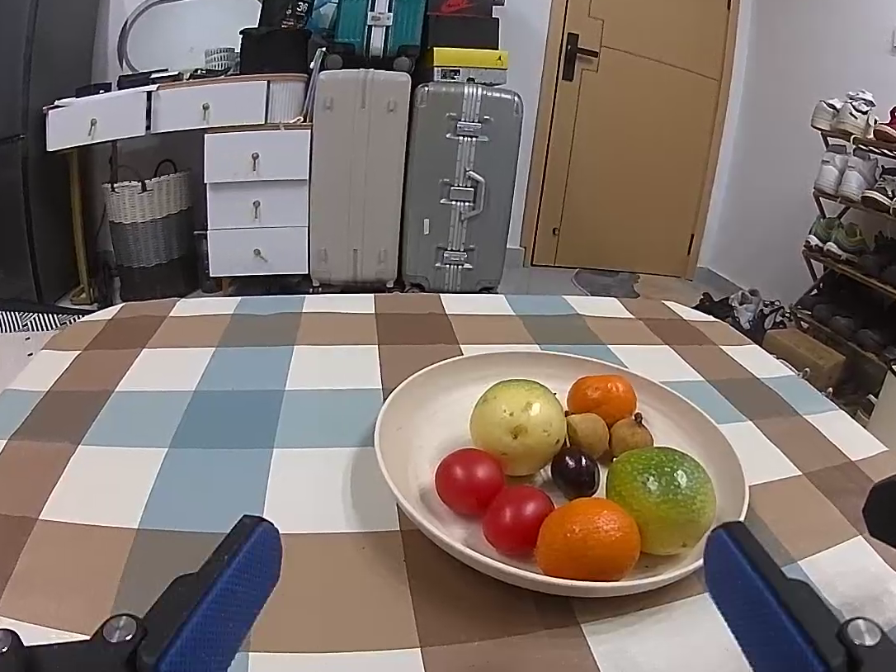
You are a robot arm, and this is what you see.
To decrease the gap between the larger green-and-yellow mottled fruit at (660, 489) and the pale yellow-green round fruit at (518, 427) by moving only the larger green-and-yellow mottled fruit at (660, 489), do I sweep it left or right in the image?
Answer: left
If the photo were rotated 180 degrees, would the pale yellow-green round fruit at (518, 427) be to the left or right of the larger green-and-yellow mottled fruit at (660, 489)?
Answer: right
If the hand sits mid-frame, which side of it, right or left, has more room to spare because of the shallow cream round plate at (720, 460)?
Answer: left
